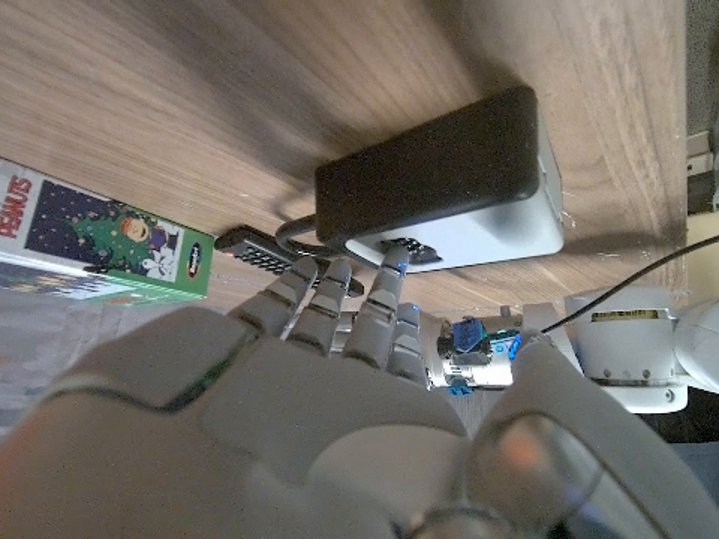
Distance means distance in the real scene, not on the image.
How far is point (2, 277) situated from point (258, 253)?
184 millimetres

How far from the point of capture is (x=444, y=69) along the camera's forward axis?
0.424ft

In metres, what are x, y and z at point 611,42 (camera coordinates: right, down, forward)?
(0.088, -0.073, 0.114)

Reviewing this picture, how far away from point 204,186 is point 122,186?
5.9 cm

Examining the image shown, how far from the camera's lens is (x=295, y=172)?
20.6cm

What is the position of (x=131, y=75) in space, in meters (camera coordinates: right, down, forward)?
(-0.093, -0.073, 0.145)

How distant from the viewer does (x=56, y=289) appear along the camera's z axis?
30.4 centimetres

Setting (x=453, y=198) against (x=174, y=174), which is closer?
(x=453, y=198)

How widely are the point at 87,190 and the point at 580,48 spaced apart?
0.299m

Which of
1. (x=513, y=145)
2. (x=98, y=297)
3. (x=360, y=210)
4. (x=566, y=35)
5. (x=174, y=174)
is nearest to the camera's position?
(x=566, y=35)

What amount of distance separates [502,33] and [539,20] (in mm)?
12

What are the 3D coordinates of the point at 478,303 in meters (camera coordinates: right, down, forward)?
(0.198, 0.052, 0.538)

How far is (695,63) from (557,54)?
76.19 inches

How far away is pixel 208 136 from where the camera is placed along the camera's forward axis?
179 millimetres

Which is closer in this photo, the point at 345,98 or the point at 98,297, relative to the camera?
the point at 345,98

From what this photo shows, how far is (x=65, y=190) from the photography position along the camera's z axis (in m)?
0.235

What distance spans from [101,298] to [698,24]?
1.925 m

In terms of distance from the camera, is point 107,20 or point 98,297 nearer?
point 107,20

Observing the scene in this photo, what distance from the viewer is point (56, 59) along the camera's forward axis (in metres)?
0.140

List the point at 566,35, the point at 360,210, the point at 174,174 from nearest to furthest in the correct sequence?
the point at 566,35
the point at 360,210
the point at 174,174

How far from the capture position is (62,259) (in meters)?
0.231

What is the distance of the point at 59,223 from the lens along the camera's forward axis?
0.758 feet

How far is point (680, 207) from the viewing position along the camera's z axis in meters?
0.213
